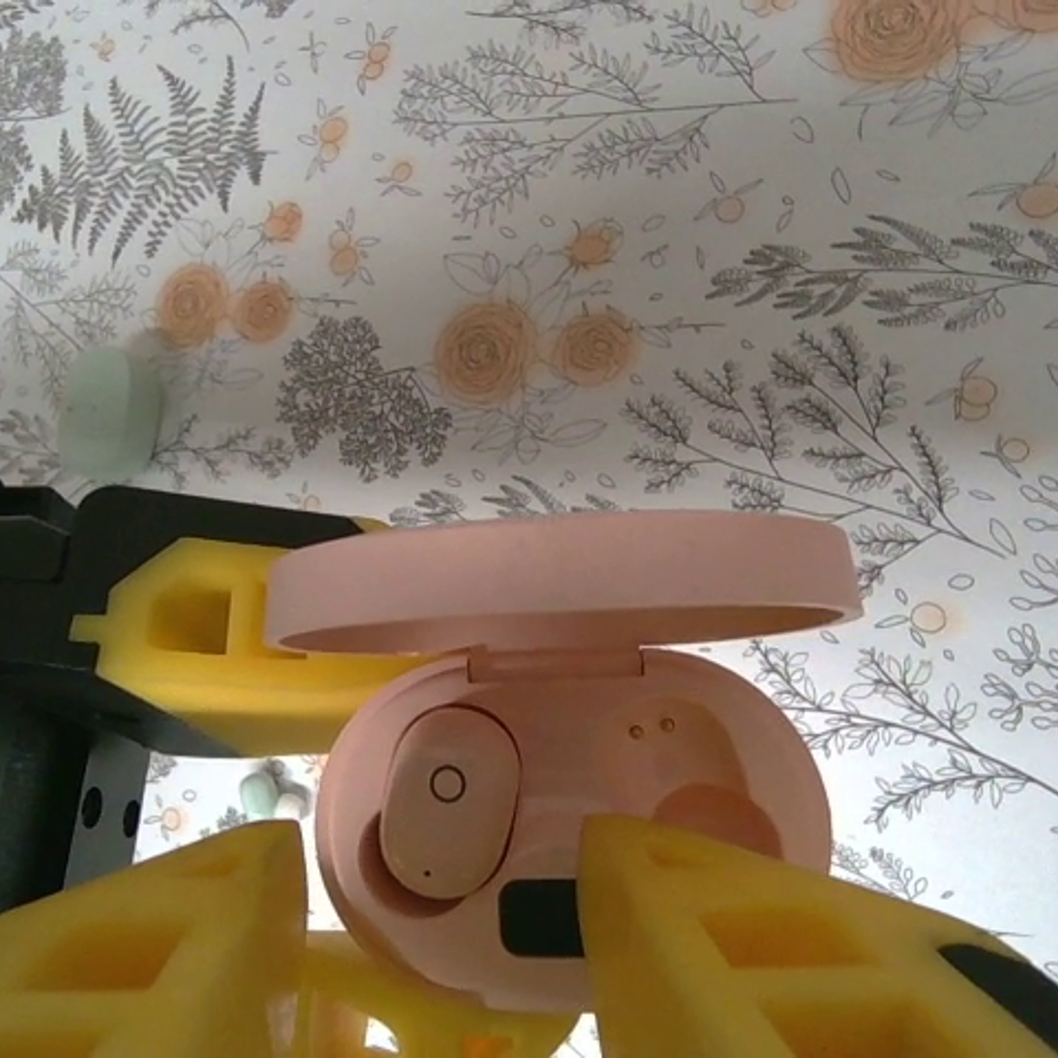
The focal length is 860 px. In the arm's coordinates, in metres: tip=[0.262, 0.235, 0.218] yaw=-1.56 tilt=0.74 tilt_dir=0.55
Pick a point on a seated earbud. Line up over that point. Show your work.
Seated earbud: pixel (452, 781)
Going straight down, the gripper lands at: (464, 847)
Gap right in the image ≈ -0.002 m
Gap up in the image ≈ 0.007 m
Image right, in the arm's axes = (cos(yaw), sin(yaw)) = (cos(-1.56), sin(-1.56)) = (0.011, -1.000)
Image up, in the arm's axes = (-sin(yaw), cos(yaw)) = (1.000, 0.011)
Move = gap right × image right + gap up × image up = -0.002 × (0.011, -1.000) + 0.007 × (1.000, 0.011) = (0.007, 0.002) m
New position = tip + move = (0.262, 0.235) + (0.007, 0.002) = (0.269, 0.237) m
Length of the move = √(0.007² + 0.002²) = 0.007 m
Lined up before moving (within 0.02 m)? 0.007 < 0.02, so yes
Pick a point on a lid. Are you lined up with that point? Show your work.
Lid: pixel (633, 578)
Going straight down, the gripper lands at: (464, 847)
Gap right in the image ≈ 0.026 m
Gap up in the image ≈ 0.027 m
Image right, in the arm's axes = (cos(yaw), sin(yaw)) = (cos(-1.56), sin(-1.56)) = (0.011, -1.000)
Image up, in the arm's axes = (-sin(yaw), cos(yaw)) = (1.000, 0.011)
Move = gap right × image right + gap up × image up = 0.026 × (0.011, -1.000) + 0.027 × (1.000, 0.011) = (0.027, -0.026) m
New position = tip + move = (0.262, 0.235) + (0.027, -0.026) = (0.289, 0.209) m
Length of the move = √(0.027² + (-0.026)²) = 0.037 m
Lined up (within 0.02 m)? 0.037 ≥ 0.02, so no
